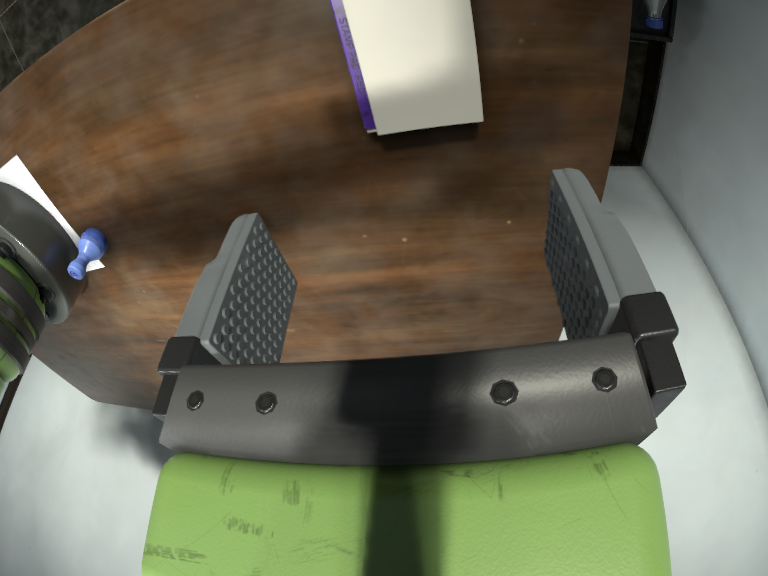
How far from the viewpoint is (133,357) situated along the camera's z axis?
0.477m

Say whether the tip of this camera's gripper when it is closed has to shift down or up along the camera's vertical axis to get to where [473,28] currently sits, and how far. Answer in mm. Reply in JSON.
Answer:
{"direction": "up", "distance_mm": 106}

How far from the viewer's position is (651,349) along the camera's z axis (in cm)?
6.4

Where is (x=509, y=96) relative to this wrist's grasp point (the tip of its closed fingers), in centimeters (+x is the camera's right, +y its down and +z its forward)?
(6.3, -8.9, 6.3)

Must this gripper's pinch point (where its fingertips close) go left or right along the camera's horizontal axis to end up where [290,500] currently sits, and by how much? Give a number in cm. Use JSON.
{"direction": "left", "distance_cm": 2.3}

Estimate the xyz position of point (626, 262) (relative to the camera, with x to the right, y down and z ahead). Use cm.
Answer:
(5.6, -0.6, 7.8)

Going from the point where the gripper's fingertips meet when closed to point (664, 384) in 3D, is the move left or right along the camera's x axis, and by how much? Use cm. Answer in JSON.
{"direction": "right", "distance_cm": 4.6}

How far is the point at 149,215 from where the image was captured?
272mm

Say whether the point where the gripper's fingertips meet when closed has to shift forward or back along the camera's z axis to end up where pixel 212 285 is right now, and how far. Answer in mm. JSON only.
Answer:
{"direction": "back", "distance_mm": 25}

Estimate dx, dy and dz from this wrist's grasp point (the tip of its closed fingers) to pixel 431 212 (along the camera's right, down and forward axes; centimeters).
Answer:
(2.5, -3.3, 13.3)

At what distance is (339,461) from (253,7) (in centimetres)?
20.9

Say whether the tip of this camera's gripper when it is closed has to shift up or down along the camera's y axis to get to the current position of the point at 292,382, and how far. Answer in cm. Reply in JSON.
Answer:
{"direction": "down", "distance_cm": 3.7}

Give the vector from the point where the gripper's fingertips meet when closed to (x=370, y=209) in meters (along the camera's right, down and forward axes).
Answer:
(-0.017, -0.035, 0.134)

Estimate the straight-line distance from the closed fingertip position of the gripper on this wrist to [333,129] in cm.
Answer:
12.1

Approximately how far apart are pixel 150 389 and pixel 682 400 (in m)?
0.913

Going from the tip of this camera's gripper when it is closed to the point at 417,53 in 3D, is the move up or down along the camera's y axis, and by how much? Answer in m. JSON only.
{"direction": "up", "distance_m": 0.097}

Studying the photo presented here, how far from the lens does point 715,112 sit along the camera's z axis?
0.532 m

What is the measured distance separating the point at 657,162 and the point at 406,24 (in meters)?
0.998

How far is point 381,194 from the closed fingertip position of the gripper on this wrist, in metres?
0.131

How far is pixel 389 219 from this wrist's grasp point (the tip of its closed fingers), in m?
0.143
